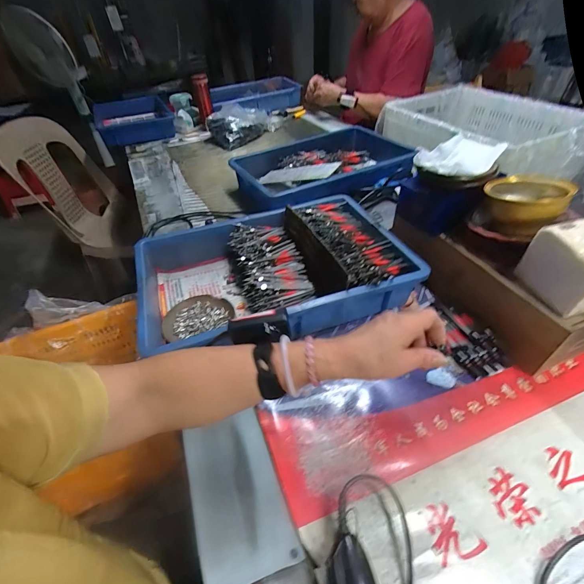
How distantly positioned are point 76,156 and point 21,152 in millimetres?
176

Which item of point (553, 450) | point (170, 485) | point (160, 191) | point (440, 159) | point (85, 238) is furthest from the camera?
point (85, 238)

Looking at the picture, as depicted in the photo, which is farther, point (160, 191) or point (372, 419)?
point (160, 191)

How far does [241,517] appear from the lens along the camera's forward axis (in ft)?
1.024

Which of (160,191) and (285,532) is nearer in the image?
(285,532)

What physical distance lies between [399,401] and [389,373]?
0.131 meters

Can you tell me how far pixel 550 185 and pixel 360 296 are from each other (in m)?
0.295

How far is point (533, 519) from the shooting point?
1.035 ft

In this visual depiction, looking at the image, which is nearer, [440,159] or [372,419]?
[372,419]

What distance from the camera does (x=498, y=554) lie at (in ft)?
0.971

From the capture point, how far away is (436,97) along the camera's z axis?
116.6 centimetres

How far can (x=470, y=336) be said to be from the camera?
47.0 cm

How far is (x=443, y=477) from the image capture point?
13.58 inches

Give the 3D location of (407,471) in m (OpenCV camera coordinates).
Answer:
(0.130, 0.205, 0.350)

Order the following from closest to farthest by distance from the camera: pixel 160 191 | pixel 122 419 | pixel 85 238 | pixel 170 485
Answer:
pixel 122 419
pixel 170 485
pixel 160 191
pixel 85 238

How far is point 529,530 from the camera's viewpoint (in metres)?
0.309

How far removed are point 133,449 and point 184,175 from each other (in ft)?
2.619

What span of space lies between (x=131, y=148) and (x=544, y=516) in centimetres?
147.4

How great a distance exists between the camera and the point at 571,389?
42.1 cm

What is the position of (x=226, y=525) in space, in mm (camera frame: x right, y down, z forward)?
(-67, 239, 307)

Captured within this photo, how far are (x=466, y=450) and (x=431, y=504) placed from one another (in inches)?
3.14

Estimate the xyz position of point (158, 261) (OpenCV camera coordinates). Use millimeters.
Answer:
(-260, -56, 609)

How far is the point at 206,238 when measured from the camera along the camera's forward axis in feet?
2.039
